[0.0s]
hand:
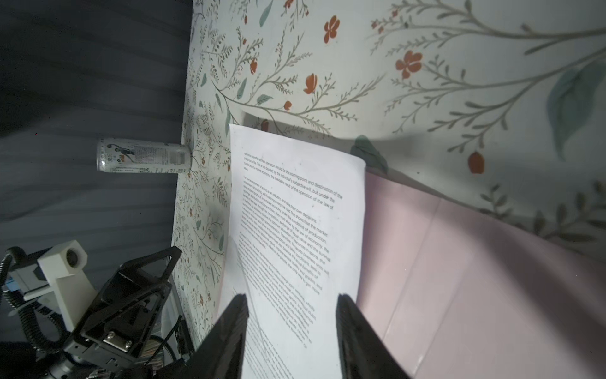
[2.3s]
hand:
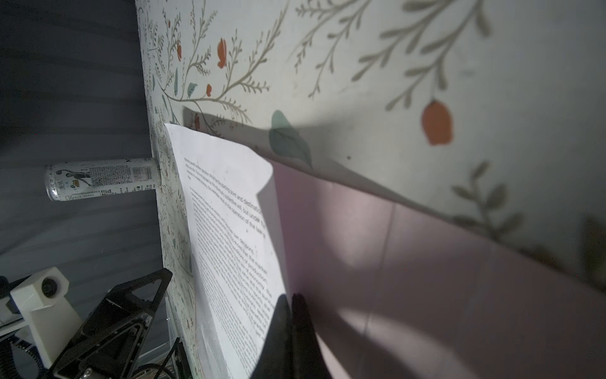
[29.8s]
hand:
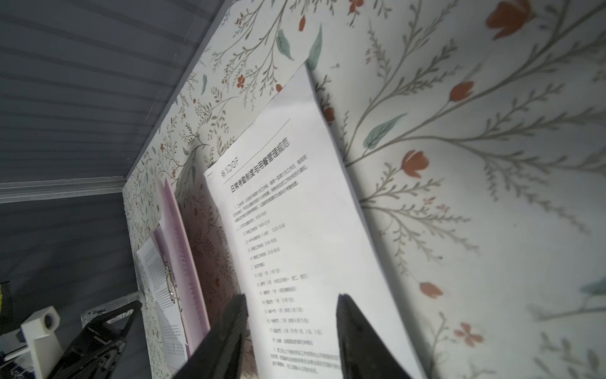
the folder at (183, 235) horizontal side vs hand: left
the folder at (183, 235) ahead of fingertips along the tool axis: 0.16 meters
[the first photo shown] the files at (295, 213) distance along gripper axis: 0.10 meters
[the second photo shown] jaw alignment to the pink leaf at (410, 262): 0.03 meters right and 0.04 meters up
